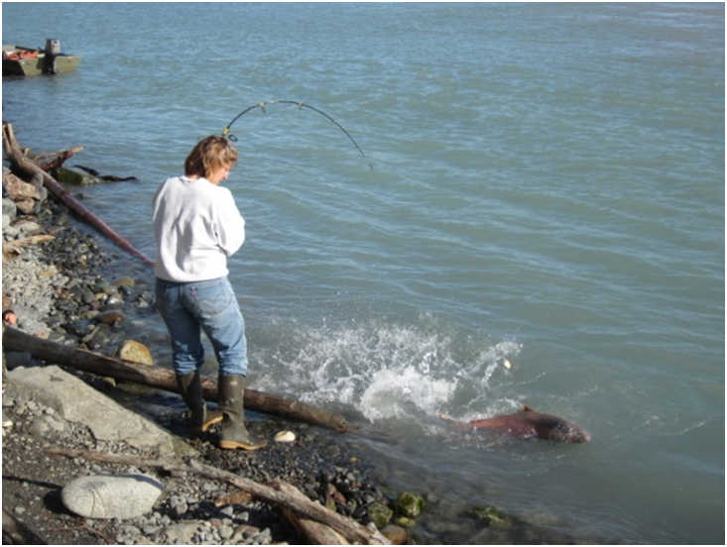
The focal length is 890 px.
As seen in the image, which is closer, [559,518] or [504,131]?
[559,518]

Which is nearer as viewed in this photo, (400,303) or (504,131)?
(400,303)

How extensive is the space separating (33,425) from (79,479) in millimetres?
856

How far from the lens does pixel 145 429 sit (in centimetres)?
594

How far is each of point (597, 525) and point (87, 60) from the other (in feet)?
84.4

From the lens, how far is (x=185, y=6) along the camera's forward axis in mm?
43500

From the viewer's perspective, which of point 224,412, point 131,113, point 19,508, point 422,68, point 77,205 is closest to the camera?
point 19,508

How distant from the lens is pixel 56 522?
4.72 m

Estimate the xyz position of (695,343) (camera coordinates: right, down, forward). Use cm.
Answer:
(351, 74, 941)

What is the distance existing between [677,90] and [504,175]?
7.66 meters

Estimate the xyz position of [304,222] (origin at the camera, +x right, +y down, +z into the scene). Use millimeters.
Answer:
(-863, -753, 13141)

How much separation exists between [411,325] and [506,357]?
1179mm

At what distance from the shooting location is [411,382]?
8055 mm

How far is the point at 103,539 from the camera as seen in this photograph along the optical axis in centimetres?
471

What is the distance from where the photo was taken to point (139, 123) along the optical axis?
64.4 feet

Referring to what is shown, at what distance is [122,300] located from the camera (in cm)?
946

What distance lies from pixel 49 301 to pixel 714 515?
6486 mm

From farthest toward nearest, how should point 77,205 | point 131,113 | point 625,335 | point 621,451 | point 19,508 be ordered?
point 131,113, point 77,205, point 625,335, point 621,451, point 19,508

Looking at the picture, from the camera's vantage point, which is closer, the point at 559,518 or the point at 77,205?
the point at 559,518

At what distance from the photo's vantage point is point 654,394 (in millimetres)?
8344

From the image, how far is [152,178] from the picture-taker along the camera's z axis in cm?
1530

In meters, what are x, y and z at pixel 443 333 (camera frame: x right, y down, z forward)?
(0.85, 0.63, 9.43)

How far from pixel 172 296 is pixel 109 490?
3.96 feet
